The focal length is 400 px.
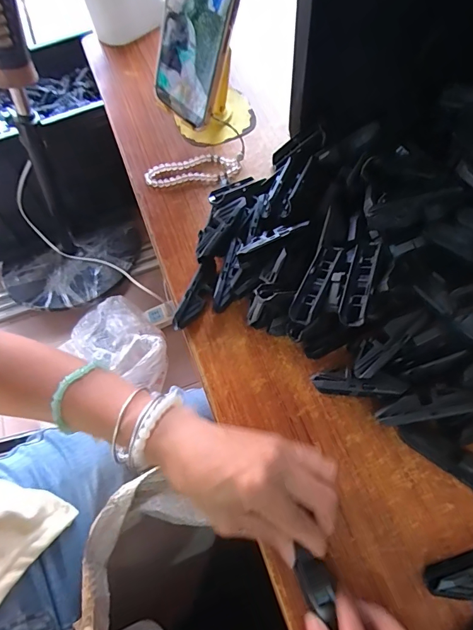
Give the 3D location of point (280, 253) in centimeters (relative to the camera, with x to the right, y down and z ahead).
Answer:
(3.9, -5.4, 34.5)

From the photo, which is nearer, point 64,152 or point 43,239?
point 64,152

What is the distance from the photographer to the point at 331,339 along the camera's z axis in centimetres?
33.4

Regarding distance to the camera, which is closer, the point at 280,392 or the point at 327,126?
the point at 280,392

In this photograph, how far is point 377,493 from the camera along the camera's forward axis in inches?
11.77

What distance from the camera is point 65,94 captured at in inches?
43.49

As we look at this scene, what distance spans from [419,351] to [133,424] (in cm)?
23.1

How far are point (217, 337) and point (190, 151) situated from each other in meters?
0.23

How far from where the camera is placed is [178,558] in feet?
1.58

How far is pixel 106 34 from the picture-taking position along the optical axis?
22.54 inches

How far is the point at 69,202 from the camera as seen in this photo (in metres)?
1.03

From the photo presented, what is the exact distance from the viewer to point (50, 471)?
16.92 inches

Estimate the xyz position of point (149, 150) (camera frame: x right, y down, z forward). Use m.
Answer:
(-0.102, -0.194, 0.471)

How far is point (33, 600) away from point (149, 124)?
0.49 metres

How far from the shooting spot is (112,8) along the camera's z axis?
527 mm

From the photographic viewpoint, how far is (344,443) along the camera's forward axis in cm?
31.6

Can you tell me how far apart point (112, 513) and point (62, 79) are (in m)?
1.19

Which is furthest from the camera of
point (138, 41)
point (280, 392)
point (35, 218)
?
point (35, 218)

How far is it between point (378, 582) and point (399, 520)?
4.3cm

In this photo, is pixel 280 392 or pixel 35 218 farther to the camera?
pixel 35 218

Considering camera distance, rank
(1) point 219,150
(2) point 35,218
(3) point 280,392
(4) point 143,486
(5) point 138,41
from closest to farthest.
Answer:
1. (3) point 280,392
2. (4) point 143,486
3. (1) point 219,150
4. (5) point 138,41
5. (2) point 35,218

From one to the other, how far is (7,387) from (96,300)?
0.71m

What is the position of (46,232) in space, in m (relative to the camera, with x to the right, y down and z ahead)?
(-0.489, -0.216, 1.047)
